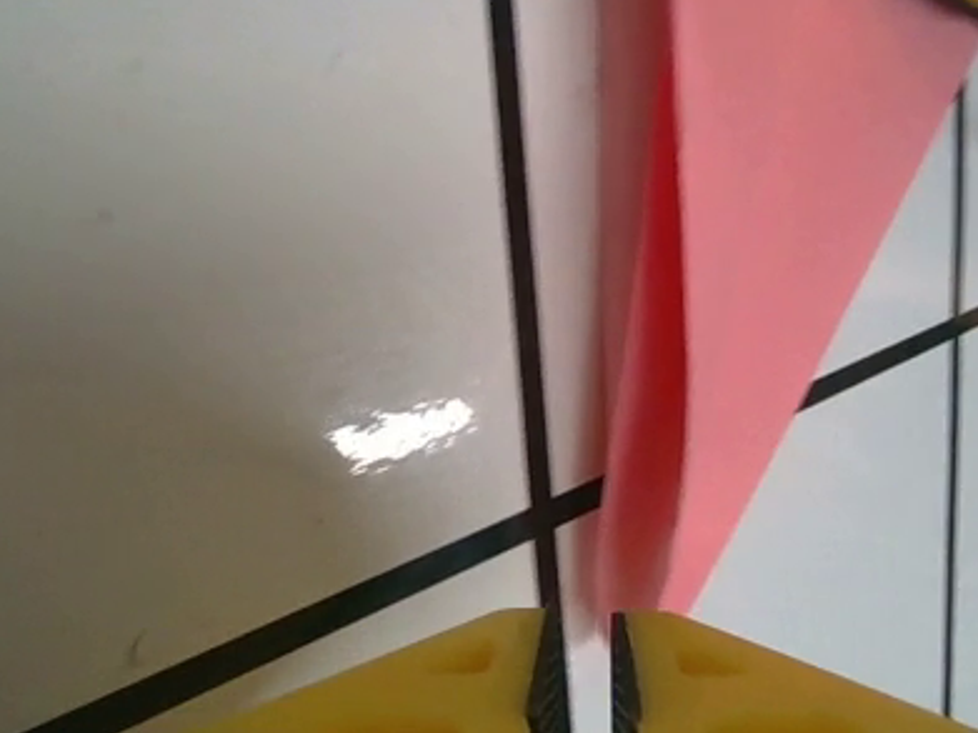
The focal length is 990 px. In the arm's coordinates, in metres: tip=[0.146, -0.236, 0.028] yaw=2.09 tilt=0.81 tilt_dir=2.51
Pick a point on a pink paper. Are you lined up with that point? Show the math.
Pink paper: pixel (781, 76)
Spot straight below the gripper: (450, 580)
Gap right in the picture: about 0.053 m
Gap up in the picture: about 0.056 m
Picture right, in the arm's axes = (cos(yaw), sin(yaw)) = (cos(2.09), sin(2.09)) = (-0.496, 0.868)
Picture up, in the arm's axes = (-sin(yaw), cos(yaw)) = (-0.868, -0.496)
Move = gap right * picture right + gap up * picture up = 0.053 * (-0.496, 0.868) + 0.056 * (-0.868, -0.496) = (-0.075, 0.018) m
Goal = tip + move = (0.146, -0.236) + (-0.075, 0.018) = (0.071, -0.218) m
Length of the move = sqrt((-0.075)^2 + 0.018^2) = 0.077 m
Lined up (within 0.02 m)? 0.077 >= 0.02, so no
